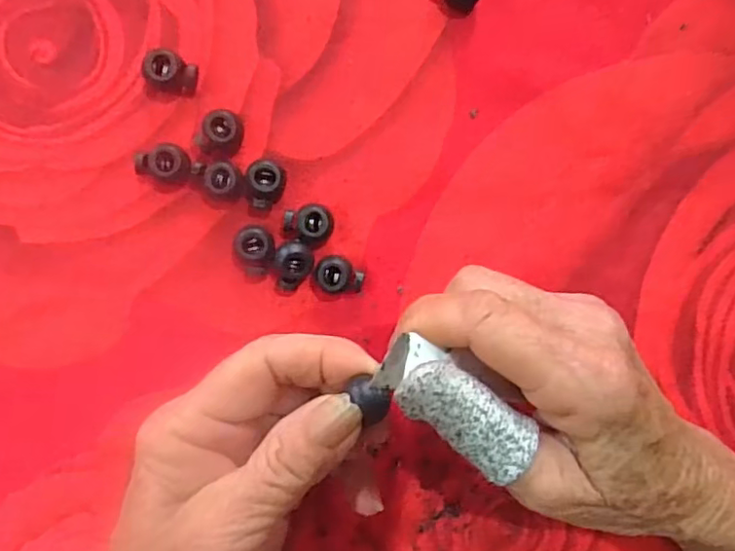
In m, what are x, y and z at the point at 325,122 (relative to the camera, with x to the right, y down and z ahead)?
(-0.017, -0.062, 0.238)

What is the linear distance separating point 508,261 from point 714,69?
124 mm

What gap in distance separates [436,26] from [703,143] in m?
0.125

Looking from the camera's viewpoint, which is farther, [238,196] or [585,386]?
[238,196]

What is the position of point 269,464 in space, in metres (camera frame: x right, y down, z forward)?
(-0.029, 0.057, 0.180)

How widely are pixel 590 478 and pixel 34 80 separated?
242mm

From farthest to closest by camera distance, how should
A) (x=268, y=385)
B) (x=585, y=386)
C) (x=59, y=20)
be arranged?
(x=59, y=20), (x=268, y=385), (x=585, y=386)

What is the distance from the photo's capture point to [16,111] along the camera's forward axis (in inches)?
8.93

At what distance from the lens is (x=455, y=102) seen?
0.238 meters

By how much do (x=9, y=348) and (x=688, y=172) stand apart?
0.284 metres

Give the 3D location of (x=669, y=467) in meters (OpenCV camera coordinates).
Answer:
(0.096, 0.061, 0.185)

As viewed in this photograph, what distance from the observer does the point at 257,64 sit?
23.5cm

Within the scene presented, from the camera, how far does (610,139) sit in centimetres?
24.5

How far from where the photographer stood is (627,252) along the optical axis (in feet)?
0.810

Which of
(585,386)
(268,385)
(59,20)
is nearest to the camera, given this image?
(585,386)

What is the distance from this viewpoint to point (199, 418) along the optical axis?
186 mm

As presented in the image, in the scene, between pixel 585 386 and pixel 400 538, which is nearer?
pixel 585 386

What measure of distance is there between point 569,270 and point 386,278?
0.077 meters

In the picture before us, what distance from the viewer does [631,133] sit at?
0.245 metres

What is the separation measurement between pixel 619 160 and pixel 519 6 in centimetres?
7.6

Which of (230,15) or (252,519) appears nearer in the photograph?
(252,519)

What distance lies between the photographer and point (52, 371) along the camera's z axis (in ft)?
0.772

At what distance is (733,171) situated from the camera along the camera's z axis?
0.818ft
